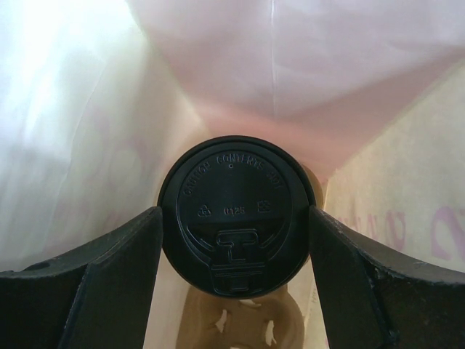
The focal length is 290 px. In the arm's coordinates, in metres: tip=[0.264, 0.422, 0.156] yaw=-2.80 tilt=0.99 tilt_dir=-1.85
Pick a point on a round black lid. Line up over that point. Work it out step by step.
Round black lid: pixel (236, 196)
Going straight down, the gripper lands at: (235, 213)
Gap right in the image ≈ -0.003 m
Gap up in the image ≈ 0.010 m
Image right, in the arm's axes = (cos(yaw), sin(yaw)) = (cos(-2.80), sin(-2.80)) = (-0.942, -0.335)
Image up, in the arm's axes = (-sin(yaw), cos(yaw)) = (0.335, -0.942)
Move = gap right · image right + gap up · image up = -0.003 · (-0.942, -0.335) + 0.010 · (0.335, -0.942) = (0.006, -0.008) m
Goal = tip + move = (0.264, 0.422) + (0.006, -0.008) = (0.270, 0.414) m
Length of the move = √(0.006² + (-0.008)²) = 0.010 m
Lined up to begin with (within 0.02 m)? 0.010 < 0.02, so yes
